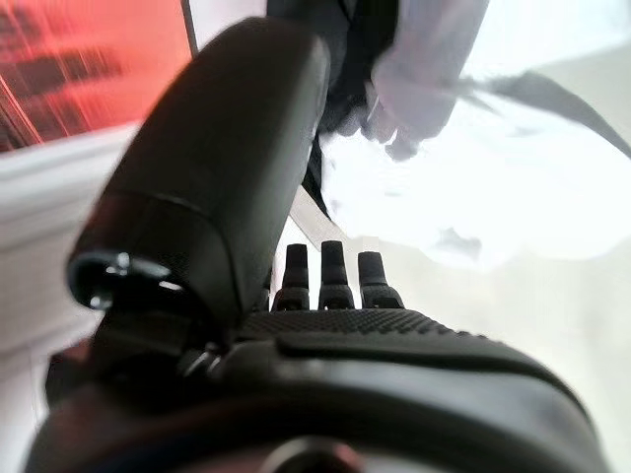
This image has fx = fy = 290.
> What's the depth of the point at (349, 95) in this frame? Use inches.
12.5in.
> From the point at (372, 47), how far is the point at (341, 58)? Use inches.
1.3in.
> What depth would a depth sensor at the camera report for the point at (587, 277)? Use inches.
9.5in.
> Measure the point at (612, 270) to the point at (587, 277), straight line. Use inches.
0.7in.
